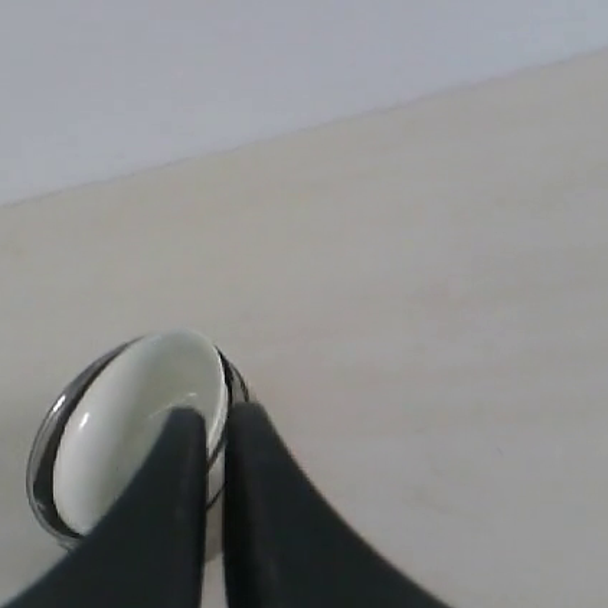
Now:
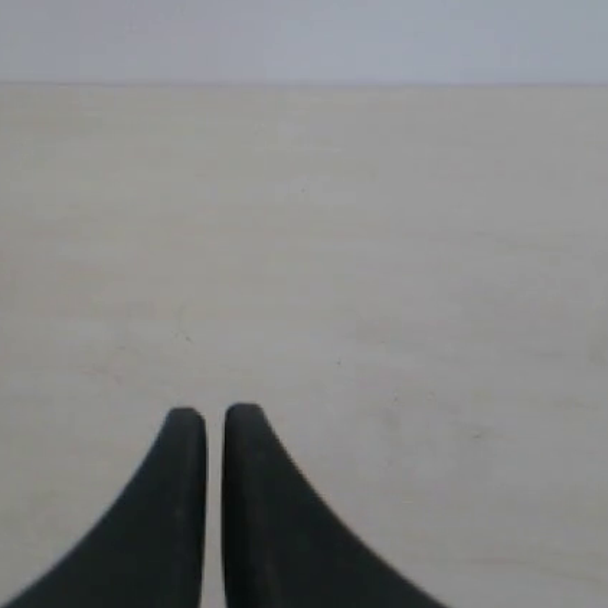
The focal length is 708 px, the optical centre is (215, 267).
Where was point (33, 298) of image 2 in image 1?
[325, 417]
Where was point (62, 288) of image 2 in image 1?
[348, 401]
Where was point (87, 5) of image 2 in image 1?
[283, 71]
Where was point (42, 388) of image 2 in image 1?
[365, 523]
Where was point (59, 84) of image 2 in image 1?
[273, 148]
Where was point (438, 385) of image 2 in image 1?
out of view
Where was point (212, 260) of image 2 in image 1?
[491, 342]
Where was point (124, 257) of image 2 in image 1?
[397, 353]
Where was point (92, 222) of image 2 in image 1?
[354, 314]
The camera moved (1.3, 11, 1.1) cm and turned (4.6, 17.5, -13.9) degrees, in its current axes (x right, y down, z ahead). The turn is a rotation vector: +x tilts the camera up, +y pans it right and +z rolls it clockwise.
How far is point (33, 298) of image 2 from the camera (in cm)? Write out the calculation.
Match in image 1: (325, 417)
Lens distortion: small
Corrected for the turn = (325, 417) rotated by (-4.6, -17.5, 13.9) degrees = (61, 475)
Parallax in y = 475 - 298 = 177 px
Pixels from centre = 475 - 267 = 208 px
Depth = (focal length × move down - pixels from centre × move ahead) / parallax = (708 × 11 - 208 × 1.1) / 177 = (7788 - 228.8) / 177 = 7559.2 / 177 = 42.7 cm
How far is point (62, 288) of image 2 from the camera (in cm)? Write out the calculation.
Match in image 1: (348, 401)
Lens distortion: small
Corrected for the turn = (348, 401) rotated by (-4.6, -17.5, 13.9) degrees = (88, 462)
Parallax in y = 462 - 288 = 174 px
Pixels from centre = 462 - 267 = 195 px
Depth = (focal length × move down - pixels from centre × move ahead) / parallax = (708 × 11 - 195 × 1.1) / 174 = (7788 - 214.5) / 174 = 7573.5 / 174 = 43.5 cm
